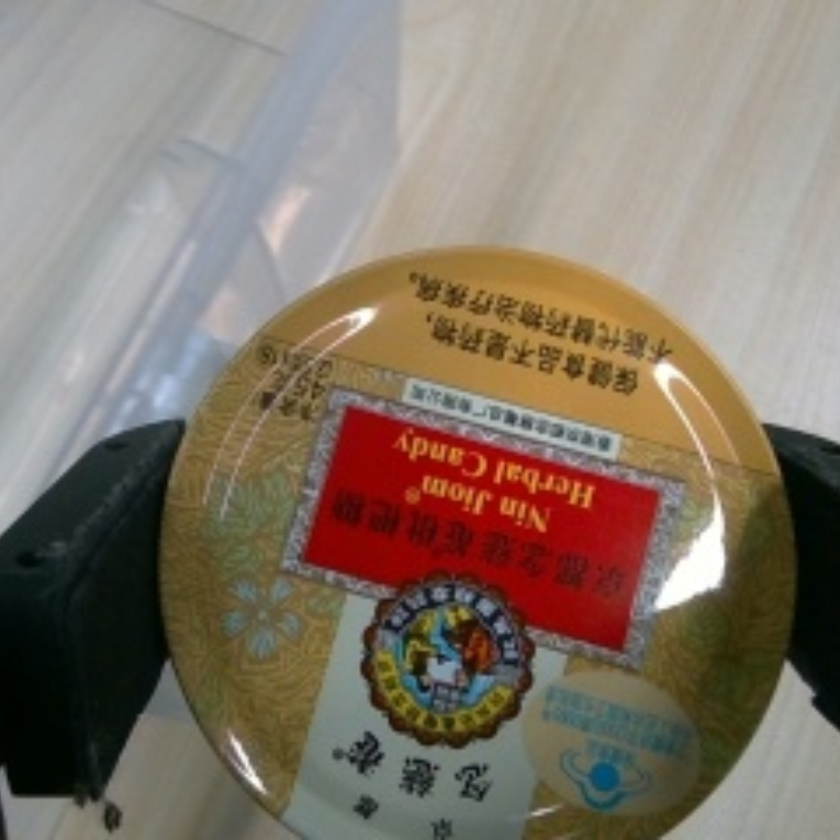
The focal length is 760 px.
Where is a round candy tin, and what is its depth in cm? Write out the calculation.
Pixel: (481, 565)
Opposite edges: (166, 544), (789, 544)
Apparent span = 789 - 166 = 623 px
Real span ~ 6.5 cm
Depth = focal length * real span / apparent span = 760 * 6.5 / 623 = 7.9 cm
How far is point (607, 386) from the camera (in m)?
0.078
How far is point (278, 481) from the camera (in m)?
0.078
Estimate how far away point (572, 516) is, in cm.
7.7
